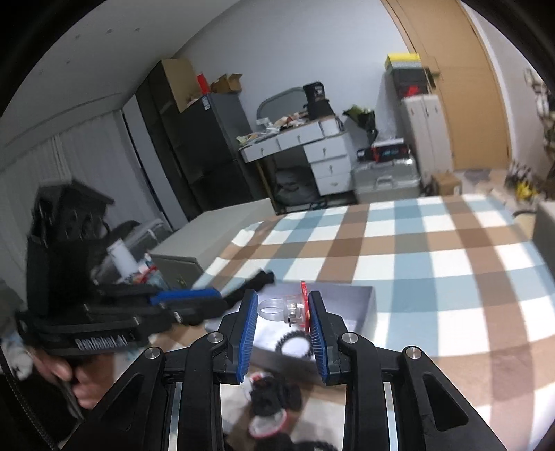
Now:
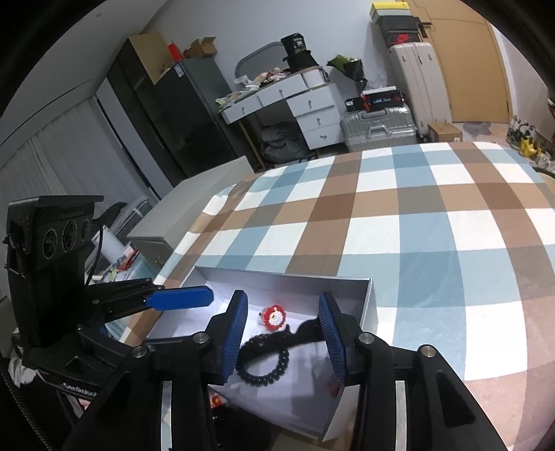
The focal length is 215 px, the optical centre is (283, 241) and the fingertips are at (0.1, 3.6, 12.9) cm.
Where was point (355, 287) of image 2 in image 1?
[361, 292]
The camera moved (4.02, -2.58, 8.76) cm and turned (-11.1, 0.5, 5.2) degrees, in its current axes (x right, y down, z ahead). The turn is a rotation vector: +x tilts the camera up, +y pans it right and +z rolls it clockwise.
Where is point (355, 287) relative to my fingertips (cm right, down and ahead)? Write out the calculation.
Match in image 1: (361, 292)
Lens distortion: small
With the camera's turn undone = (361, 292) rotated by (11.1, -0.5, -5.2) degrees = (359, 242)
Disparity in y = 242 − 287 = -45 px
Pixels from centre = 242 − 241 = 1 px
Depth = (focal length × move down − pixels from centre × move ahead) ÷ disparity = (215 × (-2.58) − 1 × 8.76) ÷ (-45) = (-554.7 − 8.76) ÷ (-45) = -563.46 ÷ (-45) = 12.5 cm
Right of the camera ≈ 4.5 cm
Down from the camera ≈ 2.8 cm
From the fingertips = (right, down, depth) − fingertips = (4.5, 2.8, 12.5) − (0.1, 3.6, 12.9) = (4.4, -0.8, -0.4) cm
Between the fingers? maybe
